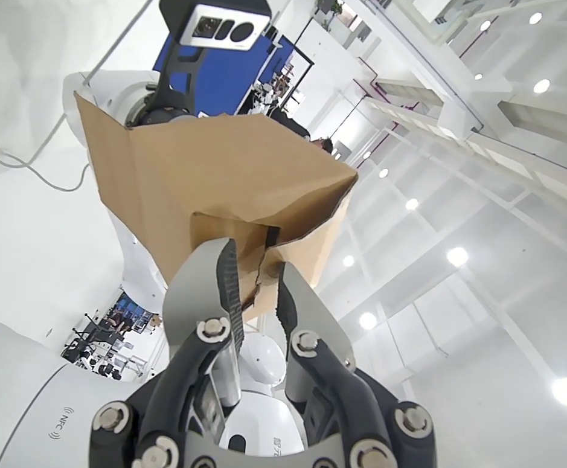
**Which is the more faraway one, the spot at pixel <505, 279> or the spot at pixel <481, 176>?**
The spot at pixel <481, 176>, it's more distant.

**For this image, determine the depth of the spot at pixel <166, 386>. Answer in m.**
I'd estimate 0.07 m.

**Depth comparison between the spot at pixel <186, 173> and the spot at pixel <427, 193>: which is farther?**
The spot at pixel <427, 193>, I'd say.

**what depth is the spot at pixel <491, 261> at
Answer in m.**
4.36 m from the camera.

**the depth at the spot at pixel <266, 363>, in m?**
That's 0.56 m.

